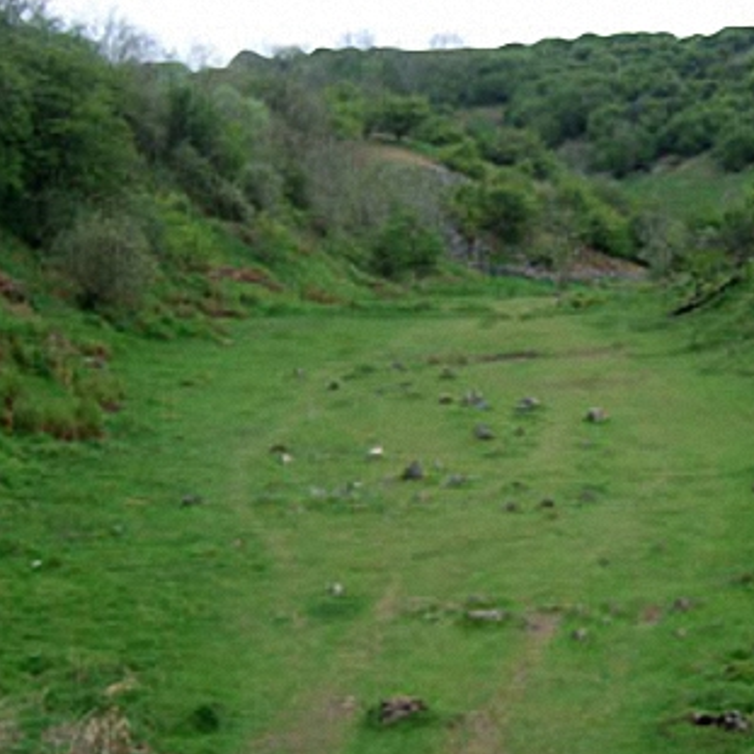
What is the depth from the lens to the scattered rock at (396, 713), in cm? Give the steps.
Edges: (369, 717), (428, 705)
Physical size across the line of sight ~ 46.1 cm
Apparent size = sqrt((428 - 369)**2 + (717 - 705)**2) = 60 px
Focal length ~ 1230 px
Distance from the camera = focal length * physical size / apparent size = 1230 * 46.1 / 60 = 945.0 cm
